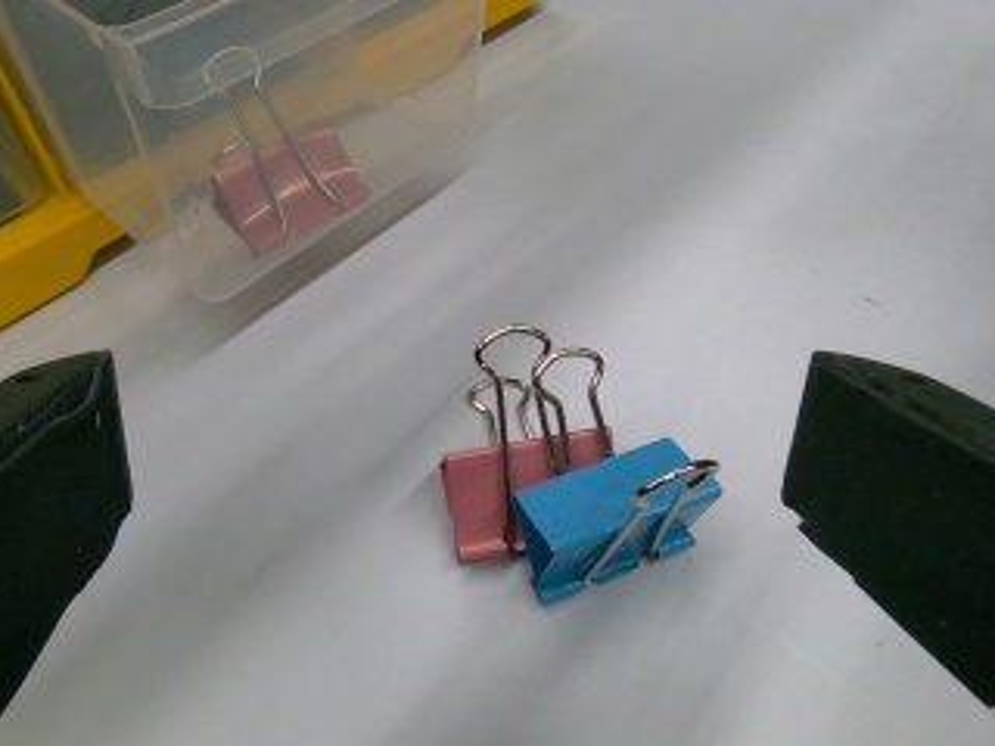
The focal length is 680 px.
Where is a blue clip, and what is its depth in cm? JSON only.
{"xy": [604, 523], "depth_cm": 14.6}
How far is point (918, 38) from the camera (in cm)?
31.4
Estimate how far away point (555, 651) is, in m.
0.154
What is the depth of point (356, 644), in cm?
15.6
